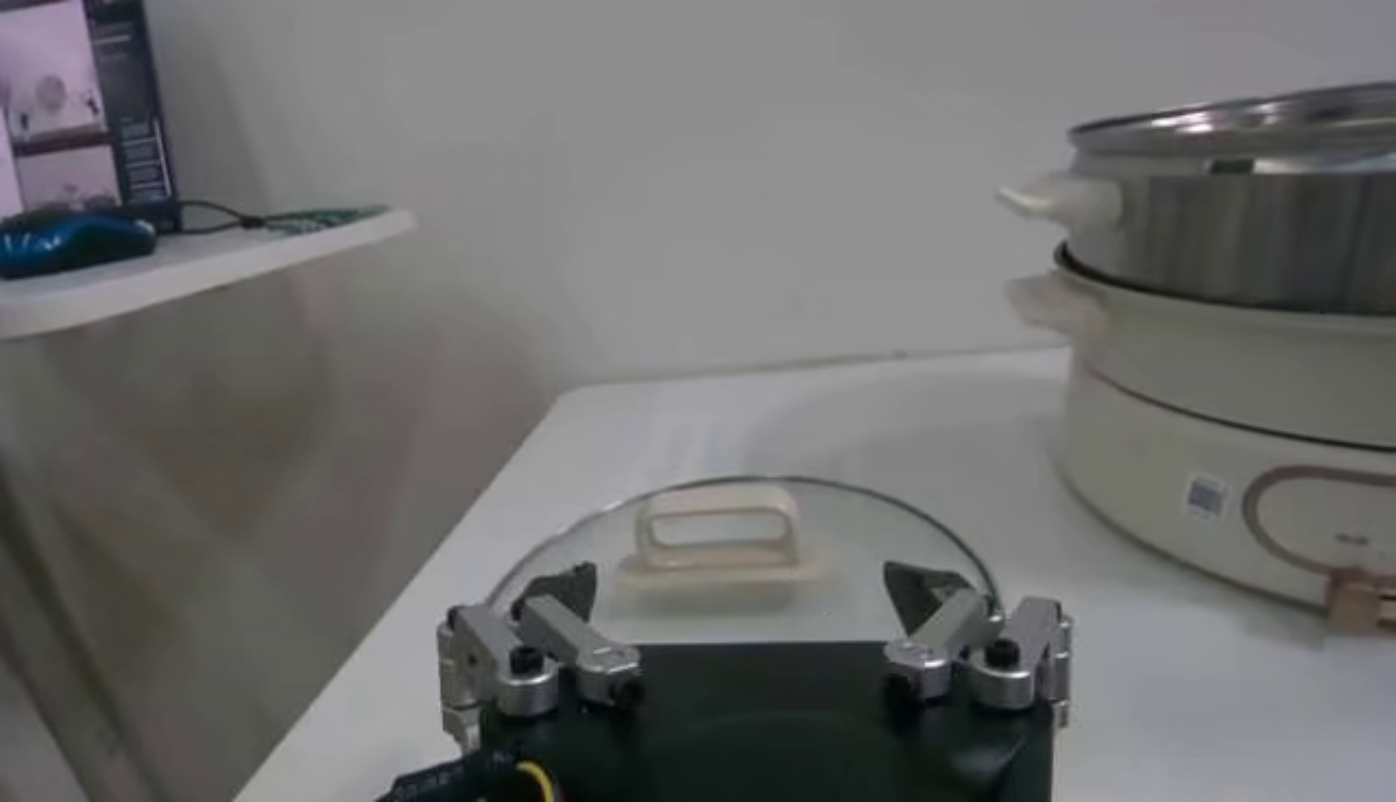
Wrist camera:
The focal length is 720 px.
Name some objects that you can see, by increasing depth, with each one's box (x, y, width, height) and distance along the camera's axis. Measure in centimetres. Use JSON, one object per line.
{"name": "stainless steel steamer pot", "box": [1001, 83, 395, 231], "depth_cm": 28.2}
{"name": "white electric cooker", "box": [1001, 85, 395, 547], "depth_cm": 31.3}
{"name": "glass pot lid", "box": [489, 477, 510, 166], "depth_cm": 38.2}
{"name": "white shelf", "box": [0, 209, 414, 131], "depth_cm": 40.2}
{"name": "blue computer mouse", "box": [0, 211, 157, 68], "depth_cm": 45.2}
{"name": "glass pot lid", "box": [1071, 83, 325, 74], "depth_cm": 45.6}

